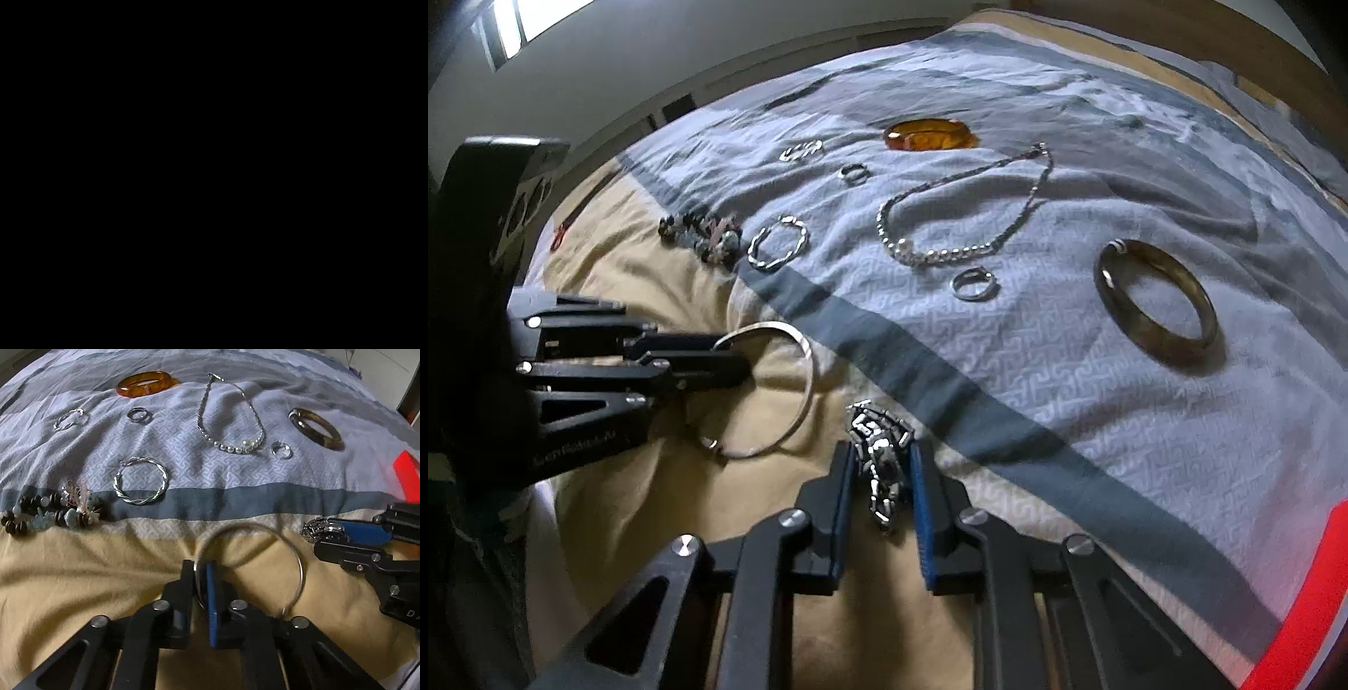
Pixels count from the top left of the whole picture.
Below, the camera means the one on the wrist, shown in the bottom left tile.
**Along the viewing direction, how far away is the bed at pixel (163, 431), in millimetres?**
157 millimetres

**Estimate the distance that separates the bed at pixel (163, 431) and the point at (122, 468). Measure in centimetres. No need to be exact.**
5 centimetres

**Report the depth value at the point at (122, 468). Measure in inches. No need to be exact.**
5 inches

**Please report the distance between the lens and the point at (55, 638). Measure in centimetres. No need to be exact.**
7 centimetres

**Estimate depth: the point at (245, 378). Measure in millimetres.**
244 millimetres

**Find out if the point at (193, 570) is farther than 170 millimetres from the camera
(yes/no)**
no

